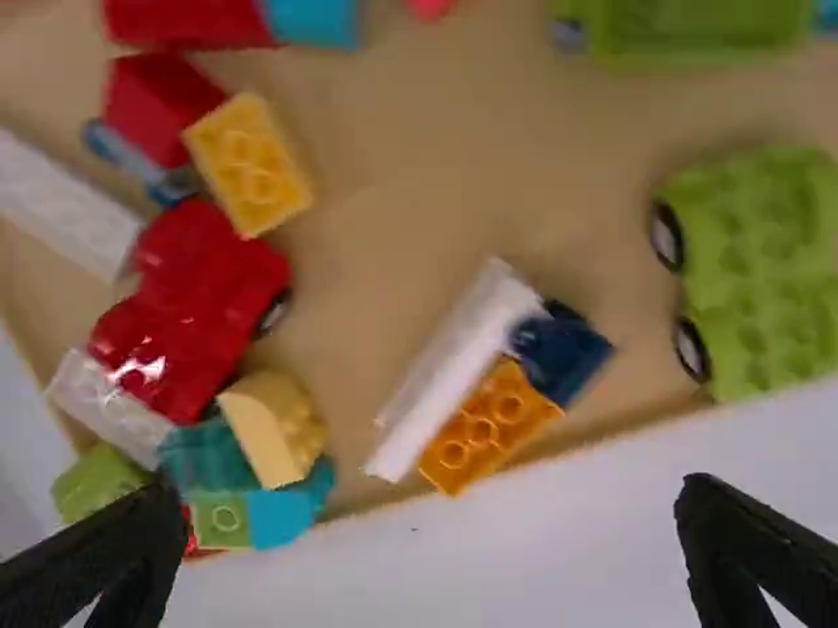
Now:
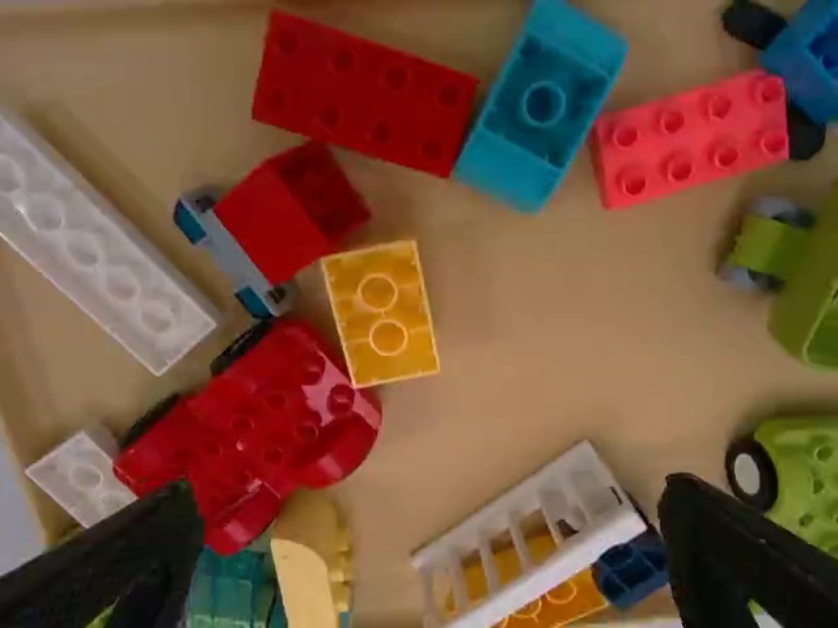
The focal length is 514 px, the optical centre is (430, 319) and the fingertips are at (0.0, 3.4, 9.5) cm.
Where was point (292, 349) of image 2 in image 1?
[194, 222]
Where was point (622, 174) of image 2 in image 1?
out of view
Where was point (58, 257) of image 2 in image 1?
[19, 204]
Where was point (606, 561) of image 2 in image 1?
[529, 355]
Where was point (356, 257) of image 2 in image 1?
[213, 122]
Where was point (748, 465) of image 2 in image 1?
[665, 233]
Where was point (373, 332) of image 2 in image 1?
[247, 186]
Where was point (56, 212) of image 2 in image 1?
[12, 171]
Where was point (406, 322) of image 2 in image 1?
[272, 169]
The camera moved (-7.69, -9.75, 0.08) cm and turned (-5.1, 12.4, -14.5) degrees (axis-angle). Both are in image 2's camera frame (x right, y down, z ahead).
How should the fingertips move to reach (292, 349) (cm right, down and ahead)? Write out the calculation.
In image 1: (194, 222)
Lens distortion: small
Without the rotation = (194, 222) rotated by (5.1, -12.4, 14.5) degrees = (79, 76)
Disparity in y = 76 - 349 = -273 px
Pixels from centre = 76 - 319 = -243 px
Depth = (focal length · move down - pixels from centre · move ahead) / disparity = (514 · (-9.75) - (-243) · 0.08) / (-273) = (-5011.5 - (-19.44)) / (-273) = -4992.06 / (-273) = 18.3 cm
Right of the camera = (x - centre x) · depth / focal length = (292 - 430) · 18.3 / 514 = -4.9 cm
Down from the camera = (y - centre y) · depth / focal length = (349 - 319) · 18.3 / 514 = 1.1 cm
From the fingertips = (right, down, depth) - fingertips = (-4.9, 1.1, 18.3) - (0.0, 3.4, 9.5) = (-4.9, -2.3, 8.8) cm
If I closed now, would that point be between the fingertips? no
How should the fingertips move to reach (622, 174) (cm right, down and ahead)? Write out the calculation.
In image 1: out of view, so can't triangulate
Depth ≈ 17.7 cm
Right of the camera = (x - centre x) · depth / focal length = (622 - 430) · 17.7 / 514 = 6.6 cm
Down from the camera = (y - centre y) · depth / focal length = (174 - 319) · 17.7 / 514 = -5.0 cm
From the fingertips = (right, down, depth) - fingertips = (6.6, -5.0, 17.7) - (0.0, 3.4, 9.5) = (6.6, -8.4, 8.2) cm
If I closed now, would that point be between the fingertips? no
